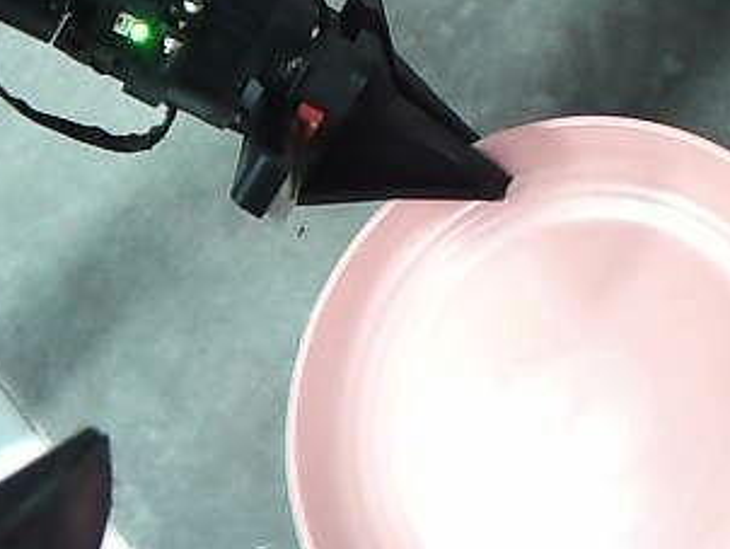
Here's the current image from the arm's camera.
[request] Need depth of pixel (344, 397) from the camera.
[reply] Its depth is about 16 in.
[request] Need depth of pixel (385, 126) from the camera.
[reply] Its depth is about 15 in.
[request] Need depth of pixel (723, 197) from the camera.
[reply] Its depth is about 14 in.
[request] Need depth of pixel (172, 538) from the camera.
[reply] Its depth is about 19 in.
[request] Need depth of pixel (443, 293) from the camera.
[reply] Its depth is about 17 in.
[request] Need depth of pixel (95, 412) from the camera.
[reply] Its depth is about 21 in.
